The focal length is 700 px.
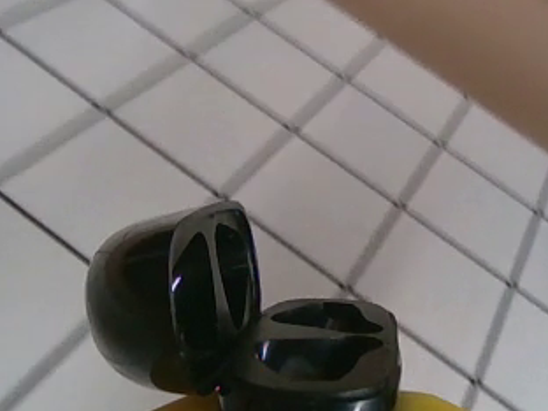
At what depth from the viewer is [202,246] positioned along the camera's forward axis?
93 mm

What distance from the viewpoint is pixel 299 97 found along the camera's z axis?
1.827ft

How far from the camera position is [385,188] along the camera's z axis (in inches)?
20.59

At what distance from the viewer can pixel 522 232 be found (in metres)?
0.55

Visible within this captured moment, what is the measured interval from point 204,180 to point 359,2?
1.196ft

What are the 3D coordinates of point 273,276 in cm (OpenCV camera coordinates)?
(0.0, 4.4, 43.1)

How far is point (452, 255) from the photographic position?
1.648ft

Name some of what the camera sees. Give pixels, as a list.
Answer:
- black charging case (311, 369)

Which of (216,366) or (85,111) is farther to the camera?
(85,111)

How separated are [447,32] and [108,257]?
2.211 ft

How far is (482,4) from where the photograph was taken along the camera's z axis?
2.205 feet

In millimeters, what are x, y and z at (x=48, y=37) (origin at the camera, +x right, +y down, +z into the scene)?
(-160, -119, 493)

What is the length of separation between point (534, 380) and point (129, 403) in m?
0.27

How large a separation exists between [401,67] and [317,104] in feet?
0.42

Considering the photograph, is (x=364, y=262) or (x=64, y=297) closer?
(x=64, y=297)

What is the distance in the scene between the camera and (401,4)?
0.71 meters

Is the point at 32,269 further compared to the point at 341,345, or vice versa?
the point at 32,269

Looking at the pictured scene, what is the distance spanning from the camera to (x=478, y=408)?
1.388 ft
